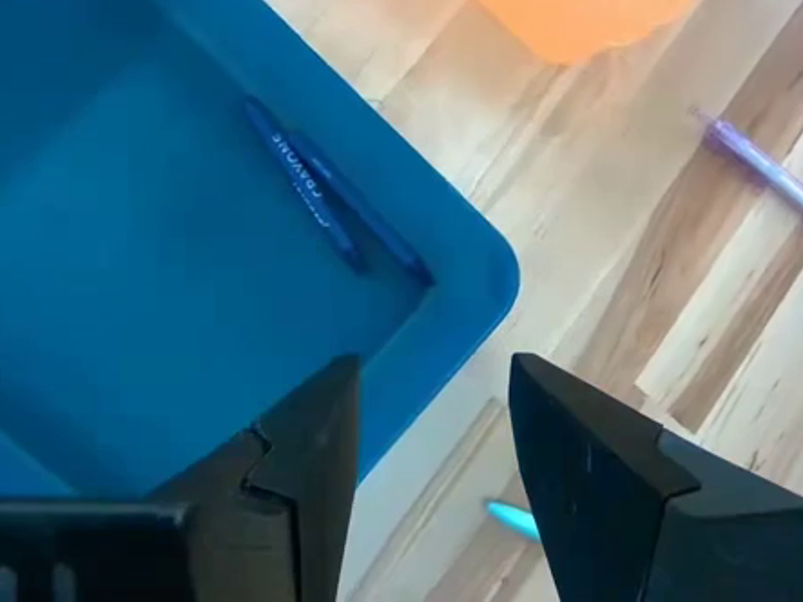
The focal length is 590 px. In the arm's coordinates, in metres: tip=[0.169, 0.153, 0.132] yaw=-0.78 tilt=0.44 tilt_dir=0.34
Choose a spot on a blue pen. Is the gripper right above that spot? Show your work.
Blue pen: at (319, 205)
Going straight down, the gripper lands at: (346, 340)
Offset right in the image ≈ -0.012 m
Offset up in the image ≈ 0.058 m
Image right, in the arm's axes = (cos(yaw), sin(yaw)) = (cos(-0.78), sin(-0.78)) = (0.711, -0.703)
Image up, in the arm's axes = (-sin(yaw), cos(yaw)) = (0.703, 0.711)
Move = offset right × image right + offset up × image up = -0.012 × (0.711, -0.703) + 0.058 × (0.703, 0.711) = (0.032, 0.050) m
Target = tip + move = (0.169, 0.153) + (0.032, 0.050) = (0.201, 0.203) m
Distance to move = √(0.032² + 0.050²) = 0.059 m
Lined up (within 0.02 m)? 0.059 ≥ 0.02, so no
